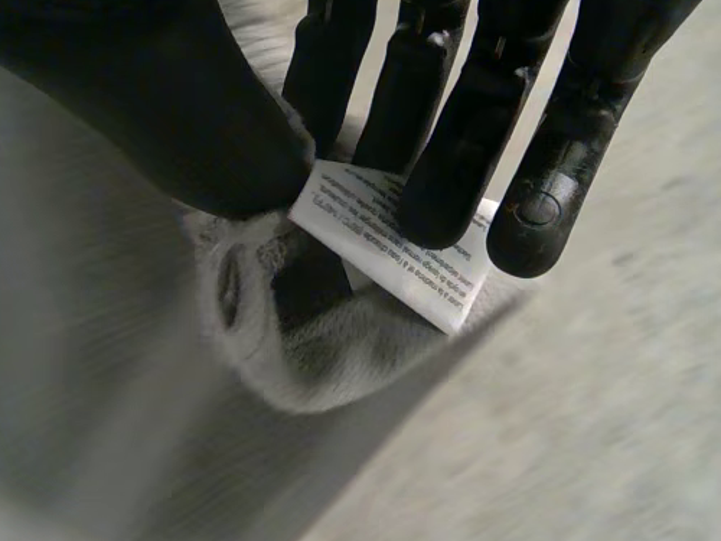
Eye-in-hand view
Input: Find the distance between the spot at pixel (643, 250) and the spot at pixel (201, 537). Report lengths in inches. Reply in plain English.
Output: I'd say 22.9 inches.
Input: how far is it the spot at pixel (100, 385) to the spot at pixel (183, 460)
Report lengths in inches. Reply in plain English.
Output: 4.2 inches
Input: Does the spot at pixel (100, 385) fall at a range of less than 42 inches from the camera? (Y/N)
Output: Y
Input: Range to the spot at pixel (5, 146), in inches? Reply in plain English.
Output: That's 22.1 inches.
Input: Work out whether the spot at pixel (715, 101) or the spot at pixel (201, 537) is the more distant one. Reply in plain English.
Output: The spot at pixel (715, 101) sits farther back.
